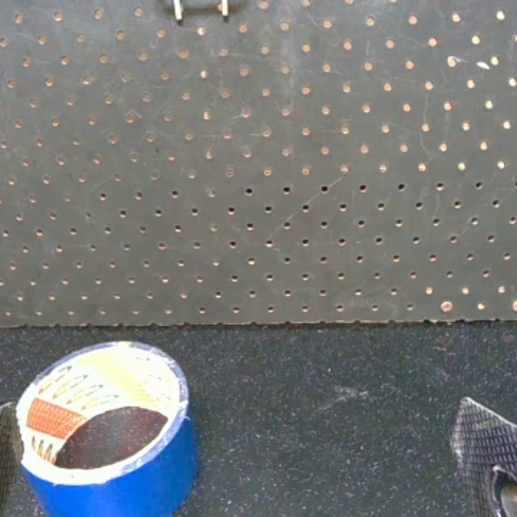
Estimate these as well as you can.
What is the forward (approach-axis) distance from the jaw tips to the tape roll? Tell me briefly. 14.2cm in the pointing direction.
What is the forward (approach-axis) distance from the jaw tips to the blue tape? Tell me briefly. 6.6cm in the pointing direction.
In the wrist cam view, is the blue tape up or down from where the gripper points, and by how much? Tell me briefly. 12.1cm down in the tool frame.
